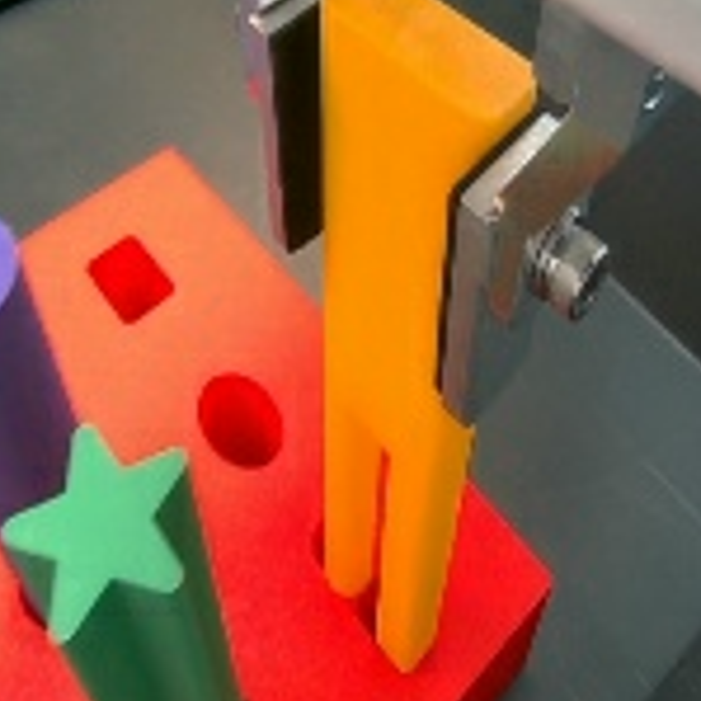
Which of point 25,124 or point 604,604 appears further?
point 25,124

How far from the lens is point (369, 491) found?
203 millimetres

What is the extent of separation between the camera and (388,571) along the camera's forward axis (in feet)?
0.656

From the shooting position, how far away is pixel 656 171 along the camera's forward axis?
34.6 centimetres

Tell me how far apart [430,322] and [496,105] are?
37 mm

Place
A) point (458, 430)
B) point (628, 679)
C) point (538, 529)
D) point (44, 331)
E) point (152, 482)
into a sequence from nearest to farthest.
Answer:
point (152, 482) → point (458, 430) → point (44, 331) → point (628, 679) → point (538, 529)

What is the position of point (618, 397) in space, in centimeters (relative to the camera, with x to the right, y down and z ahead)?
(12.4, 1.7, 33.8)

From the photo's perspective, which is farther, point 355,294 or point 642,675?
point 642,675

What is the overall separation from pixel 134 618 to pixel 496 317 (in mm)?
78

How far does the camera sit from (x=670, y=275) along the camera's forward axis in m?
0.352

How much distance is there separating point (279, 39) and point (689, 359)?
28.4 cm

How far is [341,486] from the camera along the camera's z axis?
20.2 cm

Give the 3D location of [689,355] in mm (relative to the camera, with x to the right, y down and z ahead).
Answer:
(163, 2, 351)

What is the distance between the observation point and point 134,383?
10.94 inches

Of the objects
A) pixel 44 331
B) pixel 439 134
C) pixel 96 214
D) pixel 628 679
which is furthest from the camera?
pixel 96 214

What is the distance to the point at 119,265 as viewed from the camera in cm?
32.3

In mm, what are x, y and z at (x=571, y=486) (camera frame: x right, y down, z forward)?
(96, 45, 314)

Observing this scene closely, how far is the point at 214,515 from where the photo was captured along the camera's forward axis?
0.818 ft

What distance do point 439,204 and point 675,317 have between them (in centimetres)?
27.2

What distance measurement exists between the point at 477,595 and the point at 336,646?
4.8cm

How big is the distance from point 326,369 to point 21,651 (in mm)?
126

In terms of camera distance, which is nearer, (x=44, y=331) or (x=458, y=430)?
(x=458, y=430)

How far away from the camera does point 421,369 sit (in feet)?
0.489
